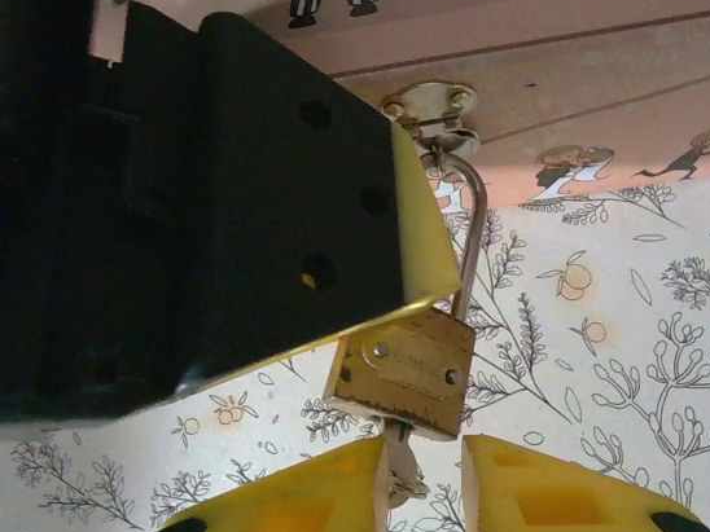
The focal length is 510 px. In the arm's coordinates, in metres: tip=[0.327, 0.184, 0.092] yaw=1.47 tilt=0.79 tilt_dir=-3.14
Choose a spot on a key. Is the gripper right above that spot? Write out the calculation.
Key: at (404, 478)
Going straight down, the gripper lands at: (429, 460)
Offset right in the picture ≈ -0.005 m
Offset up in the picture ≈ -0.003 m
Picture right, in the arm's axes = (cos(yaw), sin(yaw)) = (cos(1.47), sin(1.47)) = (0.101, 0.995)
Picture up, in the arm's axes = (-sin(yaw), cos(yaw)) = (-0.995, 0.101)
Move = offset right * picture right + offset up * picture up = -0.005 * (0.101, 0.995) + (-0.003) * (-0.995, 0.101) = (0.002, -0.005) m
Goal = tip + move = (0.327, 0.184) + (0.002, -0.005) = (0.329, 0.179) m
Length of the move = sqrt(0.002^2 + (-0.005)^2) = 0.005 m
Lined up (within 0.02 m)? 0.005 < 0.02, so yes
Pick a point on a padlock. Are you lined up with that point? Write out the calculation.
Padlock: at (404, 370)
Going straight down, the gripper lands at: (429, 460)
Offset right in the picture ≈ -0.004 m
Offset up in the picture ≈ 0.018 m
Picture right, in the arm's axes = (cos(yaw), sin(yaw)) = (cos(1.47), sin(1.47)) = (0.101, 0.995)
Picture up, in the arm's axes = (-sin(yaw), cos(yaw)) = (-0.995, 0.101)
Move = offset right * picture right + offset up * picture up = -0.004 * (0.101, 0.995) + 0.018 * (-0.995, 0.101) = (-0.018, -0.002) m
Goal = tip + move = (0.327, 0.184) + (-0.018, -0.002) = (0.309, 0.182) m
Length of the move = sqrt((-0.018)^2 + (-0.002)^2) = 0.018 m
Lined up (within 0.02 m)? 0.018 < 0.02, so yes
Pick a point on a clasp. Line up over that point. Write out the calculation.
Clasp: at (434, 99)
Going straight down, the gripper lands at: (429, 460)
Offset right in the picture ≈ 0.005 m
Offset up in the picture ≈ 0.080 m
Picture right, in the arm's axes = (cos(yaw), sin(yaw)) = (cos(1.47), sin(1.47)) = (0.101, 0.995)
Picture up, in the arm's axes = (-sin(yaw), cos(yaw)) = (-0.995, 0.101)
Move = offset right * picture right + offset up * picture up = 0.005 * (0.101, 0.995) + 0.080 * (-0.995, 0.101) = (-0.079, 0.013) m
Goal = tip + move = (0.327, 0.184) + (-0.079, 0.013) = (0.248, 0.197) m
Length of the move = sqrt((-0.079)^2 + 0.013^2) = 0.080 m
Lined up before the move (within 0.02 m)? 0.080 >= 0.02, so no
